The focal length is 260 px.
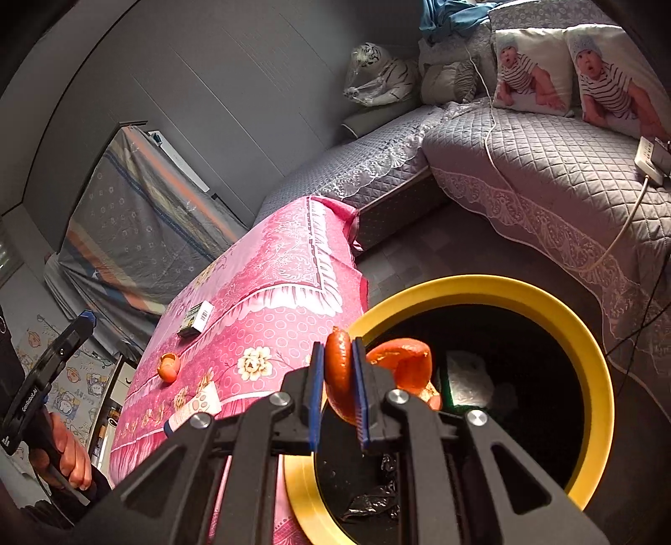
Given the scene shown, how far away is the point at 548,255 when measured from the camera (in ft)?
1.536

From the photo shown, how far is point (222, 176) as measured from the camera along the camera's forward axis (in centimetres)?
177.9

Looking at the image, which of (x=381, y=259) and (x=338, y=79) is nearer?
(x=381, y=259)

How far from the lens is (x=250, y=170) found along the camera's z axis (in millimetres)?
1800

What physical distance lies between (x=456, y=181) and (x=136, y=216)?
187.3cm

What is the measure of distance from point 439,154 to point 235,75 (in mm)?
1646

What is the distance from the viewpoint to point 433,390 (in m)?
0.148

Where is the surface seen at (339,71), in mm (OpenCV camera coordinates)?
(26, -1603, 1435)

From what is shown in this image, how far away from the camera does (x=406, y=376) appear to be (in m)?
0.138

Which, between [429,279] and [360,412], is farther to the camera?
[429,279]

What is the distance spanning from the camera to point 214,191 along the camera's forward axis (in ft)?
5.999

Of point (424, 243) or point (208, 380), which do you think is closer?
point (208, 380)

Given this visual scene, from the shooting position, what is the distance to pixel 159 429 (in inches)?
11.87

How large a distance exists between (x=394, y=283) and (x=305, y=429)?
104.7 centimetres

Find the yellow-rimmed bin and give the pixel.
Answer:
(587,348)

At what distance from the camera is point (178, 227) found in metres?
1.445

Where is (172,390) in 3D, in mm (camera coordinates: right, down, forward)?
(-291, 187, 367)

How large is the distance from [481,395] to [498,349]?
48 millimetres
